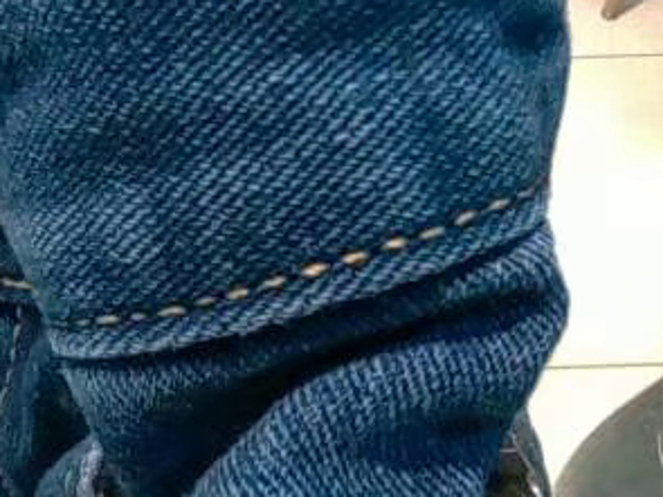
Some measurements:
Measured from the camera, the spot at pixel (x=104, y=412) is 8.7 centimeters away.
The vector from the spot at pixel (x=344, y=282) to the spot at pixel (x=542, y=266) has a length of 1.9 centimeters.
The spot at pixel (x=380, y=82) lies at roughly 7.2 centimeters from the camera.
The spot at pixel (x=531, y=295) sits 7.8 centimeters from the camera.
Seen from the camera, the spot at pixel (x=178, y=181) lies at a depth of 7.9 centimeters.
